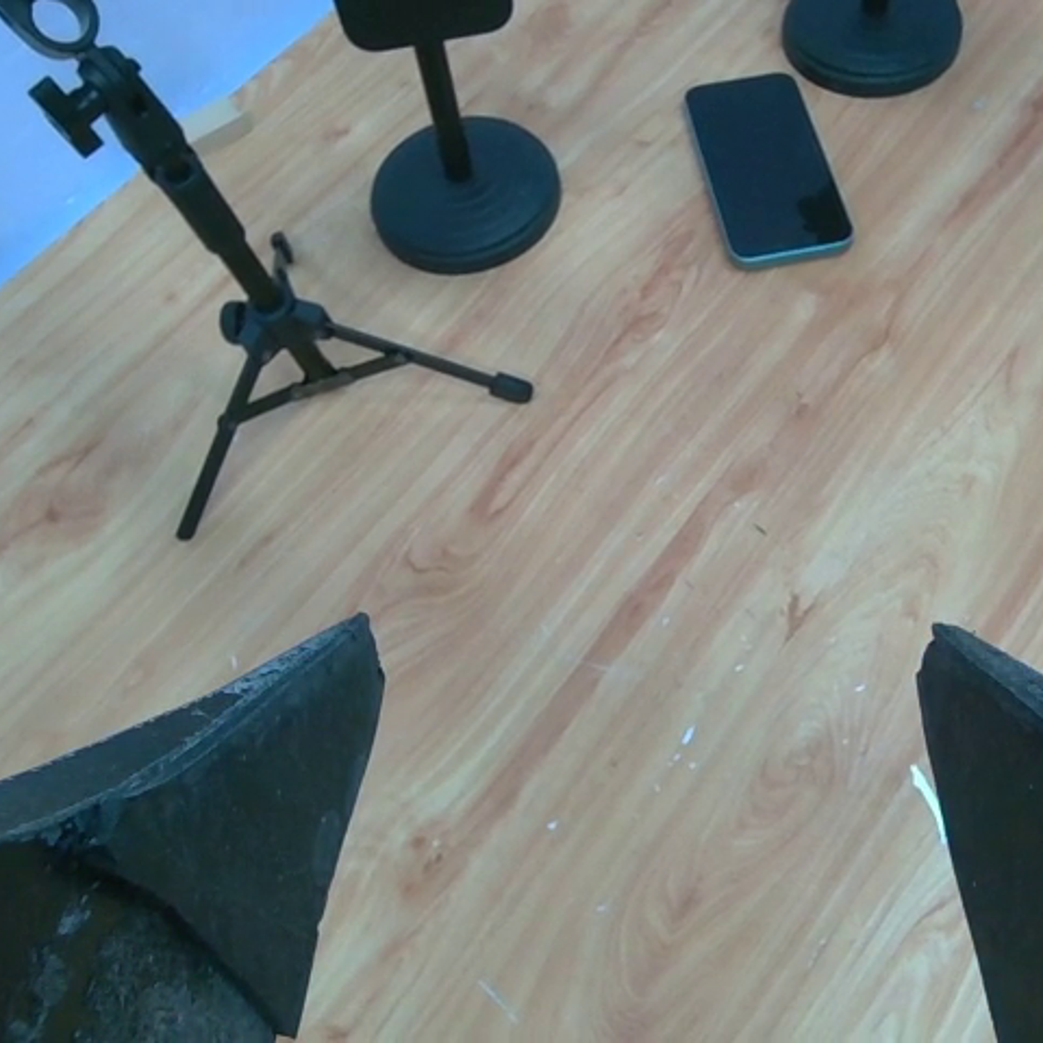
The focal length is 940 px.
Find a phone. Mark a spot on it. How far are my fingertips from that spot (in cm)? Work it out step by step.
Where the fingertips would meet: pixel (649, 641), depth ≈ 14.9 cm
Phone: pixel (770, 166), depth ≈ 54.6 cm
Ahead = object depth − fingertip depth = 54.6 − 14.9 = 39.7 cm
Right of the fingertips ≈ 6.7 cm
Down from the fingertips ≈ -23.0 cm
Total distance = √(ahead² + right² + down²) = √(39.7² + 6.7² + (-23.0)²) = 46.4 cm
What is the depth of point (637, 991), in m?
0.374
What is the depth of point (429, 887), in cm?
39.6
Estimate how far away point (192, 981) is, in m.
0.089
